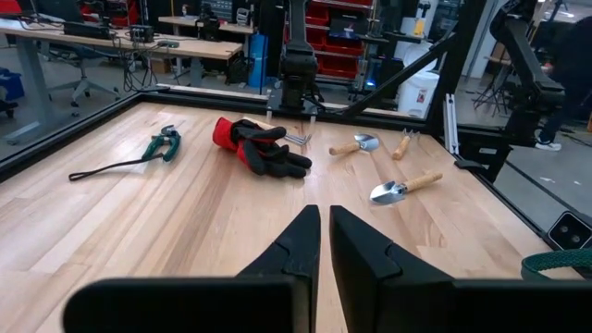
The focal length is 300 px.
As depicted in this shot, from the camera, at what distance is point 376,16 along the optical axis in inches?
158.93

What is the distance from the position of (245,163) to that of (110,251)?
0.219 m

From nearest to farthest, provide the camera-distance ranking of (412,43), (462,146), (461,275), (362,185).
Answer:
1. (461,275)
2. (362,185)
3. (462,146)
4. (412,43)

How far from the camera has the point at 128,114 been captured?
63.6 centimetres

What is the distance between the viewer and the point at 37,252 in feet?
0.943

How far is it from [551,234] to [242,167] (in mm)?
448

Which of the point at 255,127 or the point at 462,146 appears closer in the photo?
the point at 255,127

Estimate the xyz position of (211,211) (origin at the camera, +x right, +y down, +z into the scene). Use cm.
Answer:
(-11.0, 5.3, 37.7)

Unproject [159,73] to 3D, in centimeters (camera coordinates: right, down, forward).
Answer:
(-163.1, -112.6, 349.5)

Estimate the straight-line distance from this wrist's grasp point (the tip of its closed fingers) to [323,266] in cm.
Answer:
22.6

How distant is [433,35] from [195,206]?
4.314 meters

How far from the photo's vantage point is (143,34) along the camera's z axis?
194.2 cm

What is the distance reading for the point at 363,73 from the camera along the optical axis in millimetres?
4345

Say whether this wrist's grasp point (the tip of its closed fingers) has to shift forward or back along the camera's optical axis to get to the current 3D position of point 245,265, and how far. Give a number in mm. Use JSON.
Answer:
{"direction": "forward", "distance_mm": 197}

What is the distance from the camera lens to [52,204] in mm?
352

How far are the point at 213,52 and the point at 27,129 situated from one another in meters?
1.637

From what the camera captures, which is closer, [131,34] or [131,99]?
[131,99]

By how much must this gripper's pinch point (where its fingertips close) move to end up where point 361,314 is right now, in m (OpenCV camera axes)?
(0.005, 0.016, -0.038)

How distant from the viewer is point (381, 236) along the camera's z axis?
7.8 cm

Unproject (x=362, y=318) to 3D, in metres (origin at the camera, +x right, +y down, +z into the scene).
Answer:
(0.015, 0.035, 0.071)

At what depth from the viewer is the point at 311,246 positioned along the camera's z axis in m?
0.074

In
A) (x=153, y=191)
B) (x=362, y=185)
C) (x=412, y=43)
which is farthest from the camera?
(x=412, y=43)

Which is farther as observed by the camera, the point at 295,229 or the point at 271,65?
the point at 271,65

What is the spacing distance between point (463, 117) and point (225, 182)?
179.01 inches

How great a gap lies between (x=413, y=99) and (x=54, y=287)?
13.289 feet

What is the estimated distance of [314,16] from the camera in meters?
4.284

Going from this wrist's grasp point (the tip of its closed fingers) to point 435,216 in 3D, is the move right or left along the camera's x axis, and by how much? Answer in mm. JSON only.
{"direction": "right", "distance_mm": 187}
